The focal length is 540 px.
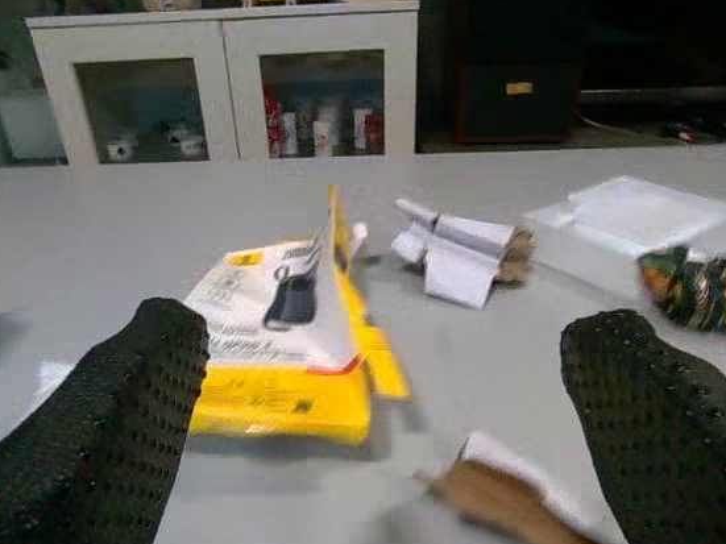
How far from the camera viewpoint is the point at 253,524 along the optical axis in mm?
200

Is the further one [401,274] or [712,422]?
[401,274]

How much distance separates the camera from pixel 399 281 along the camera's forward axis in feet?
1.232

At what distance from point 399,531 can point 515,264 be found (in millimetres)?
224

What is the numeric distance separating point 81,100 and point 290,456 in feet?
3.326

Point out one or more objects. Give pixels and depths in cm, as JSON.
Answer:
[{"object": "yellow packet", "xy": [277, 348], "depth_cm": 25.6}]

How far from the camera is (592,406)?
93 mm

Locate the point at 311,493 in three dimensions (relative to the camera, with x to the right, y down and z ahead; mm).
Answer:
(-21, 90, 214)

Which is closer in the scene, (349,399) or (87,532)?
(87,532)

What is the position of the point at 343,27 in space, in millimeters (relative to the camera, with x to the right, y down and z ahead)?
(-36, -437, 962)

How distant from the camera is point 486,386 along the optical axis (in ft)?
0.895

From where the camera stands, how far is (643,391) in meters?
0.079

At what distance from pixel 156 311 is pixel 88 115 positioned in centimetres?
112.0

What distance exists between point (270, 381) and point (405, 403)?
0.237 ft

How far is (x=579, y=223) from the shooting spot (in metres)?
0.386

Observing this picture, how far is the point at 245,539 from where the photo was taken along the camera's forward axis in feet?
0.637

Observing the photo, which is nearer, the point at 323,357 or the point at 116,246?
the point at 323,357

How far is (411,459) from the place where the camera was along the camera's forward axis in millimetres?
231
